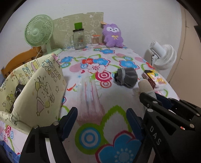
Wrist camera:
Pixel [129, 133] — depth, in inches?
=> 4 inches
Depth of the cream fabric storage bag at pixel [37, 86] from the viewer, in inches?
=> 3 inches
How far into the scene is pixel [141, 58], counting from the camera, in inches?
=> 13 inches
